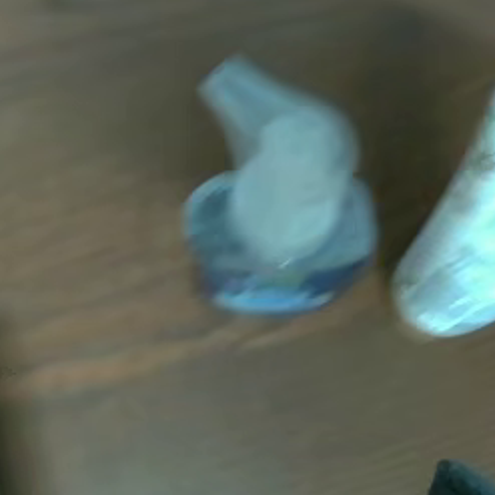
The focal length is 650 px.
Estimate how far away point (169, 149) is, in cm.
39.4
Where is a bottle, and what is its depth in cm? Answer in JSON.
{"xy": [277, 217], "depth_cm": 22.3}
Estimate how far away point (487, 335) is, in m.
0.347
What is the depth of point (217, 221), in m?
0.268
